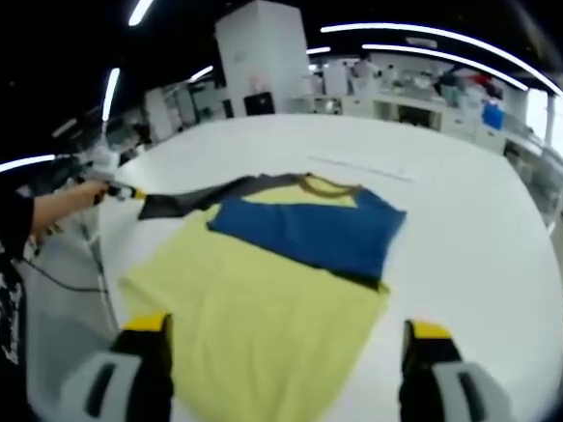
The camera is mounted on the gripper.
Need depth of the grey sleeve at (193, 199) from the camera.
I'd estimate 463mm.
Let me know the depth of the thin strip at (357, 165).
It's 472mm away.
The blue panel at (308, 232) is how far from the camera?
Depth: 300mm.
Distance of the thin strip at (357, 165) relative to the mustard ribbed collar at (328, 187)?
Around 141mm, point to point.
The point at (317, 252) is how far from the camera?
Close to 265mm.
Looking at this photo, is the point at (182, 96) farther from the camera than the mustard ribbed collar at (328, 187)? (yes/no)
yes
